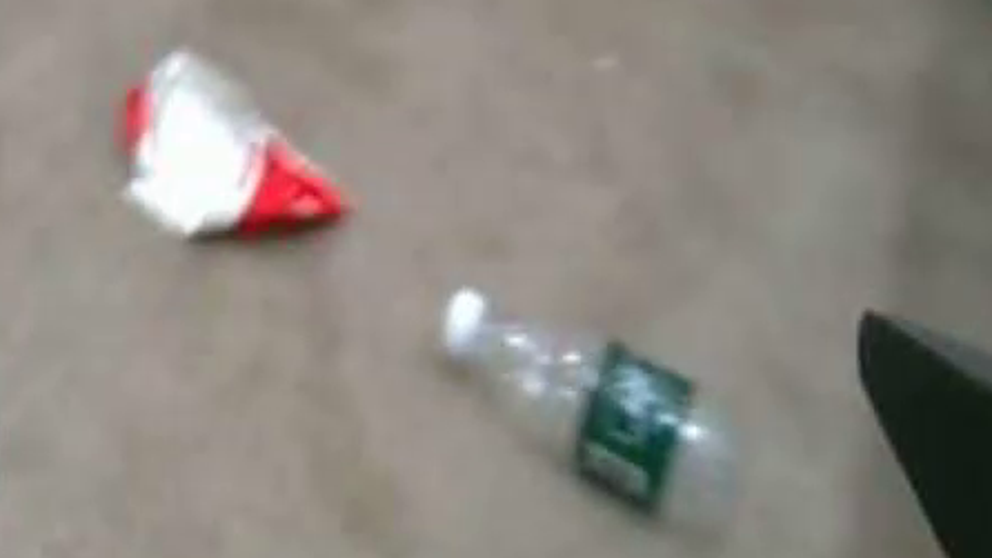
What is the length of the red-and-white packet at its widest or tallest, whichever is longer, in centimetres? about 12.7 cm
